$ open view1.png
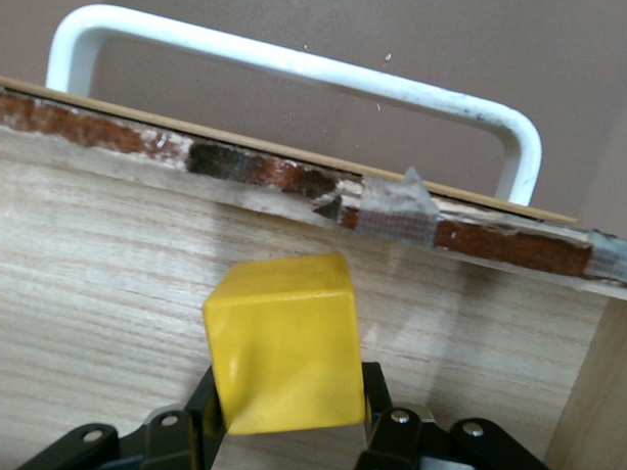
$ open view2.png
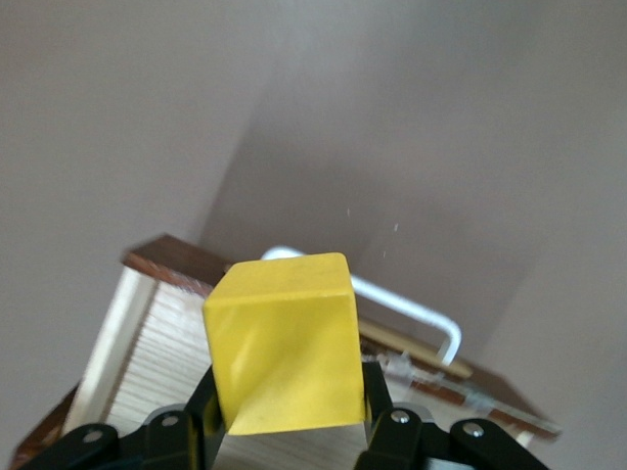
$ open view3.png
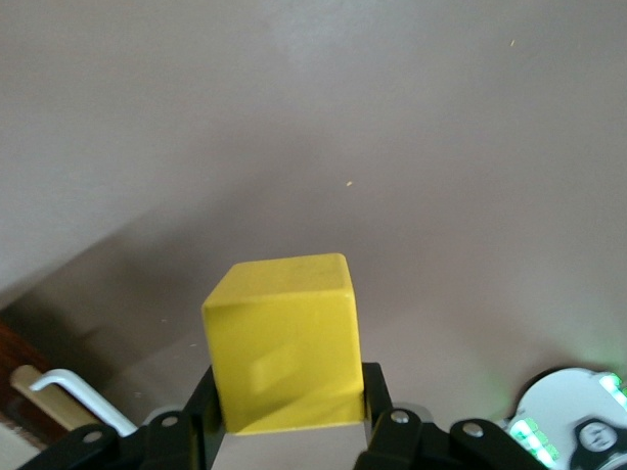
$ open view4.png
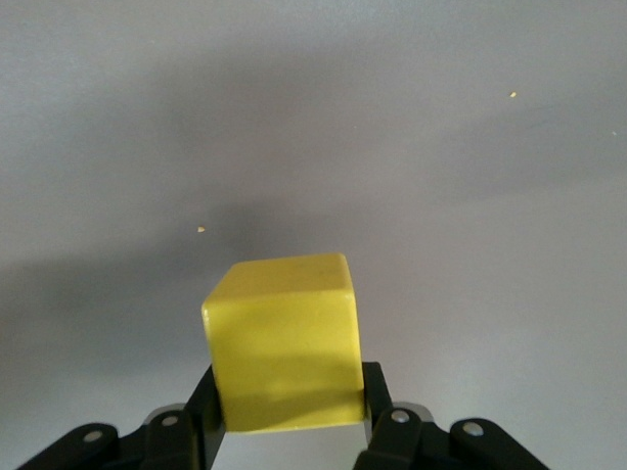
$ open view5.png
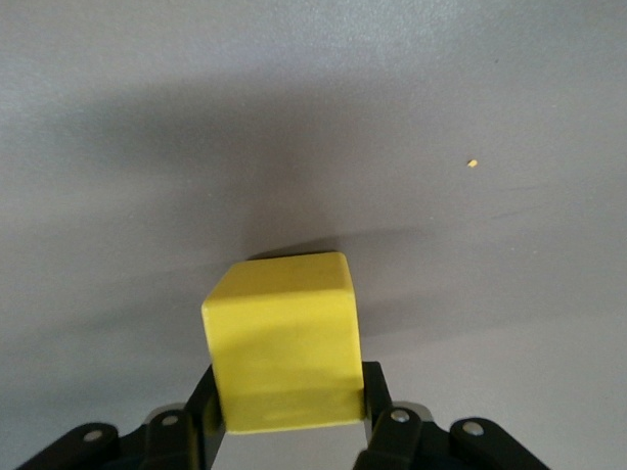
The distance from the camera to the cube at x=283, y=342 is twelve centimetres.
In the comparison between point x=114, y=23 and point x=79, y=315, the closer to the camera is point x=114, y=23.
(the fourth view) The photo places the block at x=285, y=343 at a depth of twelve centimetres.
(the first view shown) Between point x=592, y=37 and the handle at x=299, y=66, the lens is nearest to the handle at x=299, y=66.
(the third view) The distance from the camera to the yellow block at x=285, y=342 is twelve centimetres.
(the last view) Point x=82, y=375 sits twenty centimetres from the camera.
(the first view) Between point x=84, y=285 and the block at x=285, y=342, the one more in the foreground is the block at x=285, y=342.
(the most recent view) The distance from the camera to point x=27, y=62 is fourteen centimetres.
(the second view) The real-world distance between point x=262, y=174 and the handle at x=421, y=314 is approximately twenty-two centimetres.
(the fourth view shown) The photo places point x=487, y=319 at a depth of thirty-six centimetres.
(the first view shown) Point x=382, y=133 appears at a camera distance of twenty-seven centimetres.
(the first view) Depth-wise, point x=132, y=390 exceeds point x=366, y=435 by five centimetres.
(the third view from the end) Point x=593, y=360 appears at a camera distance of sixty-three centimetres.
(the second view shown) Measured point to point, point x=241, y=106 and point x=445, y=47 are twenty-one centimetres apart.
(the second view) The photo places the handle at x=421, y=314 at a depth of twenty-nine centimetres.
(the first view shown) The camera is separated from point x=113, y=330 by eighteen centimetres.
